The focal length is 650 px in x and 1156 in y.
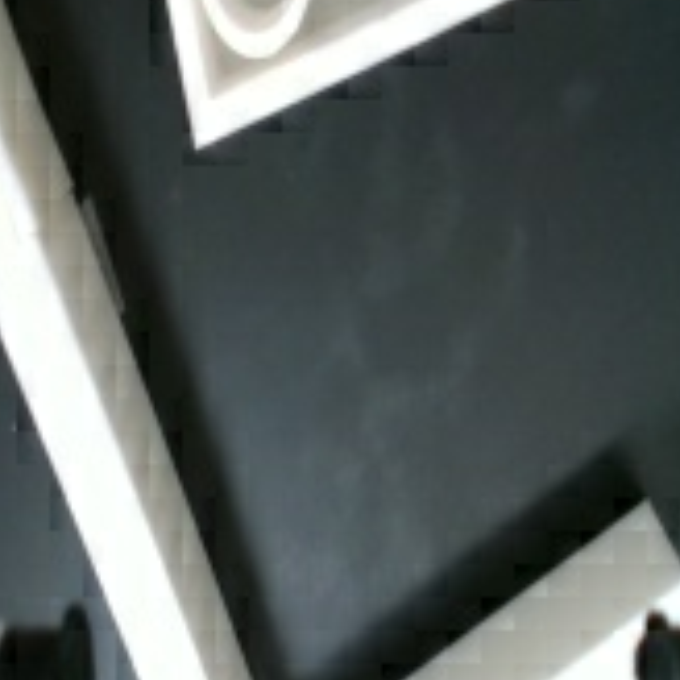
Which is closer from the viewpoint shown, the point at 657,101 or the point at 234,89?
the point at 234,89

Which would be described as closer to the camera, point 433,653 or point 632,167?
point 632,167

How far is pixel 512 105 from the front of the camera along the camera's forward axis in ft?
0.703

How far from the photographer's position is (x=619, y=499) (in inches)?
9.61

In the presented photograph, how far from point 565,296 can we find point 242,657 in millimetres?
137

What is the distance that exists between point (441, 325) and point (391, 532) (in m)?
0.048

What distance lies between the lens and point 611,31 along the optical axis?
8.30 inches

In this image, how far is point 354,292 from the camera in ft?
0.737

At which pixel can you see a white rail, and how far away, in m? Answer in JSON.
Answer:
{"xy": [80, 325], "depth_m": 0.201}

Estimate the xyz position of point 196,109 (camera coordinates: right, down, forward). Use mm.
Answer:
(-39, -35, 177)

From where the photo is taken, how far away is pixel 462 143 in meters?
0.216

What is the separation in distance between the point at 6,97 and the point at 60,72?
1.8 cm

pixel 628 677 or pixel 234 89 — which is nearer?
pixel 234 89

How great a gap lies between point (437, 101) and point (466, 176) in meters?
0.017

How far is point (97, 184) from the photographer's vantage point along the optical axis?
0.701ft

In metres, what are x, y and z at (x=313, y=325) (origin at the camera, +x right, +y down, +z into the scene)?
(-0.009, -0.003, 0.226)

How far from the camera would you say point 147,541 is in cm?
21.2

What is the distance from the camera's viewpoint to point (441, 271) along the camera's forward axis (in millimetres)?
225
